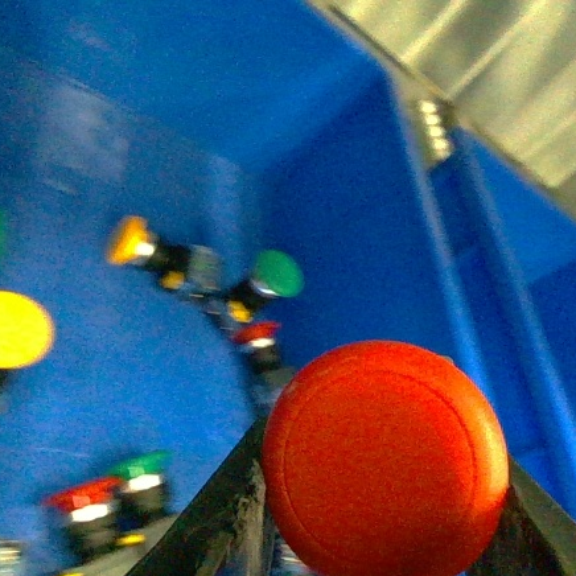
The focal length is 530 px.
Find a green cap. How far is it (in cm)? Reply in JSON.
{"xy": [151, 463], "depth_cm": 29.0}
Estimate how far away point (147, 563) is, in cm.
6.4
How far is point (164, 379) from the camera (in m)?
0.34
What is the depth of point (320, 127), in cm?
47.8
